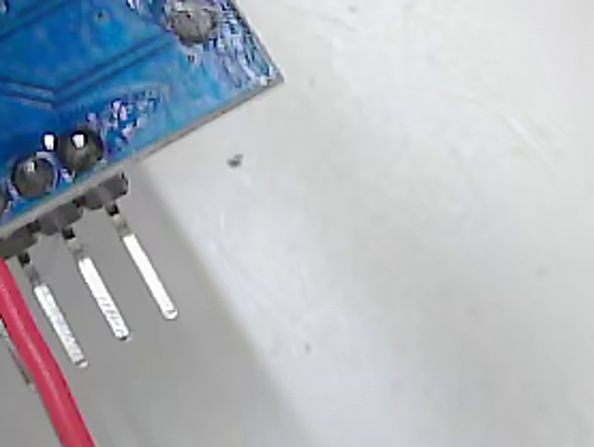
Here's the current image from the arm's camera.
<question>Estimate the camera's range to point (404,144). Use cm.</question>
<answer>I'd say 21.7 cm.</answer>
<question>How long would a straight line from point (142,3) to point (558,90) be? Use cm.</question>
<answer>Close to 9.6 cm.</answer>
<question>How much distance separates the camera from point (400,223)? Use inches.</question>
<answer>That's 8.4 in.</answer>
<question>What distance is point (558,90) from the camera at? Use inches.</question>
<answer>Somewhere near 8.6 in.</answer>
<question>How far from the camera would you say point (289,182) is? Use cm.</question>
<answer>It's about 21.6 cm away.</answer>
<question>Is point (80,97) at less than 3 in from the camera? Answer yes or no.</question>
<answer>no</answer>
